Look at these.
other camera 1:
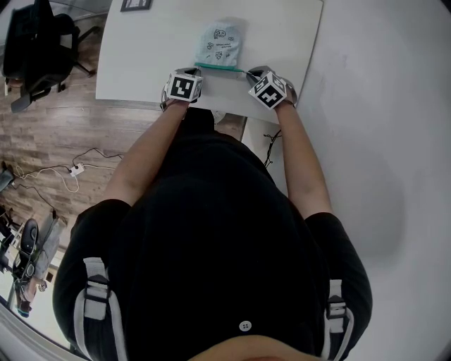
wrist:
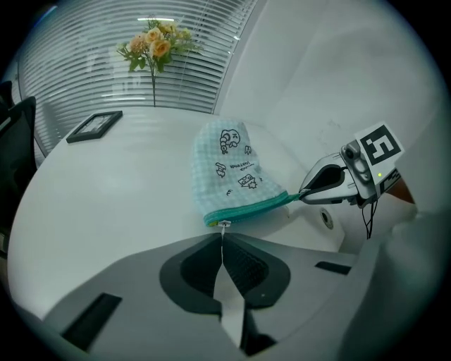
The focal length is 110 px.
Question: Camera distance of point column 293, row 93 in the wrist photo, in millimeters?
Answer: 391 mm

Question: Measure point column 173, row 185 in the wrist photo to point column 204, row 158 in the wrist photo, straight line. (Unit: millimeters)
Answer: 69 mm

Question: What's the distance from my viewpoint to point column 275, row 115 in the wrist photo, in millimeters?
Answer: 525 mm

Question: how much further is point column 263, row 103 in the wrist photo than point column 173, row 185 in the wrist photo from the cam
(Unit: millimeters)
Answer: 315 mm

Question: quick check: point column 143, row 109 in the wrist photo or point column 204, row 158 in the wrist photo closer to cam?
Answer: Point column 204, row 158 in the wrist photo

